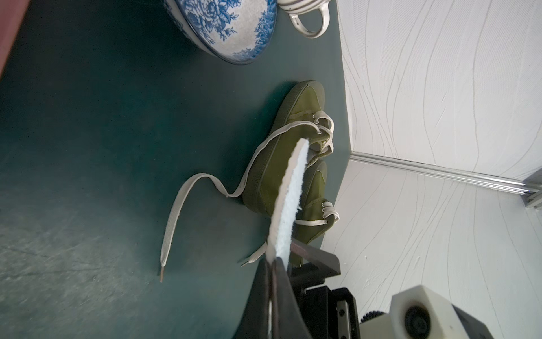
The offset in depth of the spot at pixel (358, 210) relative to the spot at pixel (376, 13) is 34.5 cm.
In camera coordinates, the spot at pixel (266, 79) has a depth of 27.4 cm.
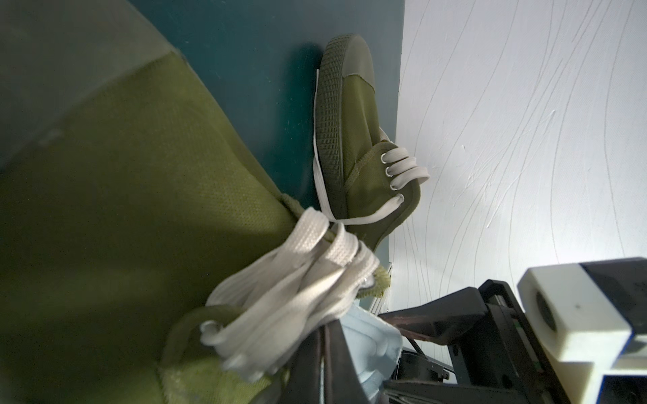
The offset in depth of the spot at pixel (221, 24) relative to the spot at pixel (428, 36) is -40.4 cm.
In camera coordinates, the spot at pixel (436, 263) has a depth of 63.4 cm.
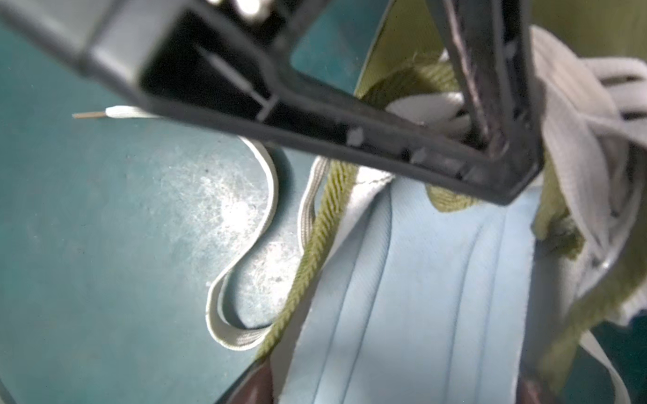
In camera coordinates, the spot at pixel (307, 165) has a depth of 16.6 cm.
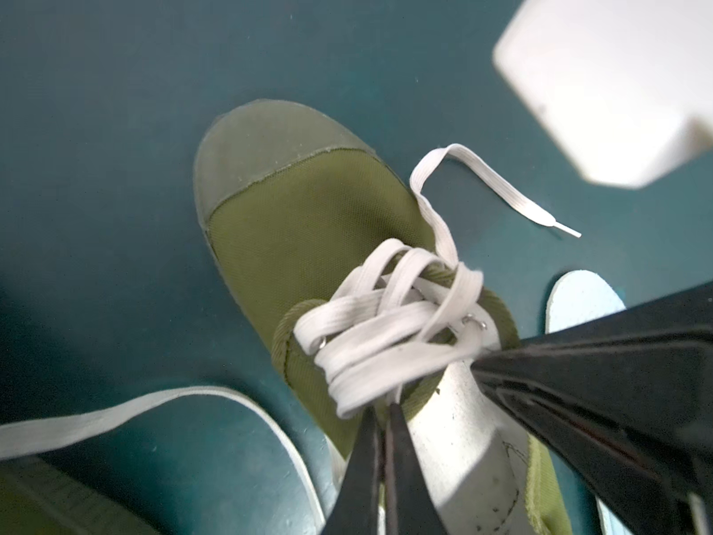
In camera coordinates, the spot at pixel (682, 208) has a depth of 22.2 cm.
